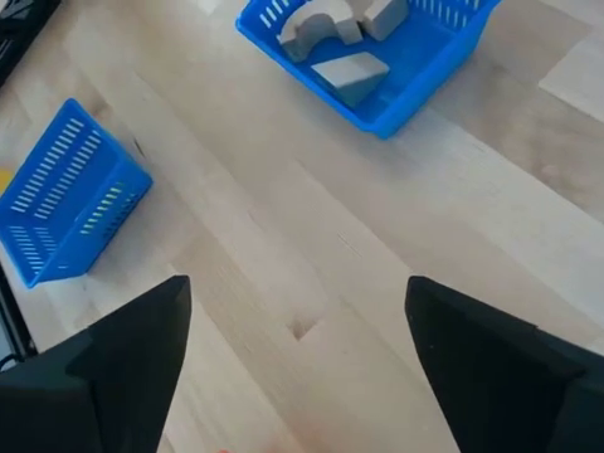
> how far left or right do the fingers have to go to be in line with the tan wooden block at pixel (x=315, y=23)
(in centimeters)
Right by 2.5cm
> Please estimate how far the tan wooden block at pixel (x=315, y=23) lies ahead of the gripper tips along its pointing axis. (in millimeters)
Approx. 253mm
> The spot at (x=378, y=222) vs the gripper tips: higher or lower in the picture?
Higher
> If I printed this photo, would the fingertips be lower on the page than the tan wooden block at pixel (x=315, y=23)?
Yes
